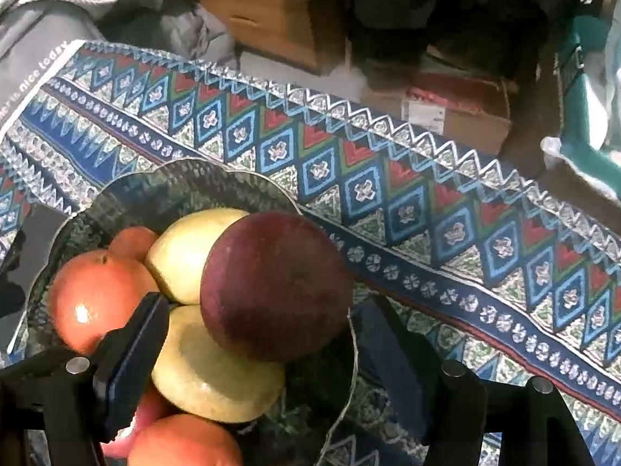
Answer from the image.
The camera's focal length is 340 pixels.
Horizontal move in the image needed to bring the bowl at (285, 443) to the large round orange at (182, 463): left.
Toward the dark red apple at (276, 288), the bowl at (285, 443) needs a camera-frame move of 0.8cm left, 11.2cm up and 4.5cm back.
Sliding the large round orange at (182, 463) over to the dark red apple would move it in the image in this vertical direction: up.
